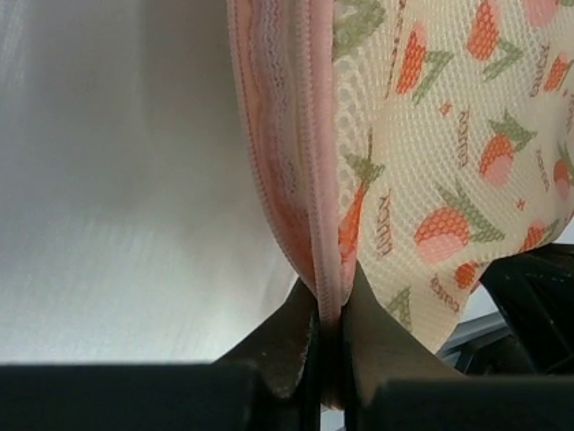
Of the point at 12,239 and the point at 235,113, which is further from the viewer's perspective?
the point at 235,113

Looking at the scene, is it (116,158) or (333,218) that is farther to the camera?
(116,158)

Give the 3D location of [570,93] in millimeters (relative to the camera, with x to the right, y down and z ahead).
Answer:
(138, -59, 245)

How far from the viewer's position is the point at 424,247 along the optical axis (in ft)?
0.595

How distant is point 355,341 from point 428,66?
10.7cm

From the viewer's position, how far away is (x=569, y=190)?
269mm

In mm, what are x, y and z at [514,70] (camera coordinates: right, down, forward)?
(90, -58, 203)

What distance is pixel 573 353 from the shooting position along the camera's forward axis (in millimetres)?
255

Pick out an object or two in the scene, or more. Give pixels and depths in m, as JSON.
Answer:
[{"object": "laundry bag", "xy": [465, 79], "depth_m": 0.181}]

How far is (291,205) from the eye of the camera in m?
0.112

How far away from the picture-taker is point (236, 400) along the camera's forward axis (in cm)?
3.7

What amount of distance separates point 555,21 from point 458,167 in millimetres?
88

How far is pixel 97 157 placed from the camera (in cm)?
13.2

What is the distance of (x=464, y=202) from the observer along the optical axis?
193mm

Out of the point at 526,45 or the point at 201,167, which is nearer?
the point at 201,167

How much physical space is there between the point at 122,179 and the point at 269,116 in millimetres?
51

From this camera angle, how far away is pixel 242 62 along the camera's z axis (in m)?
0.111

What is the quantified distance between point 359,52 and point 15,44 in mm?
68
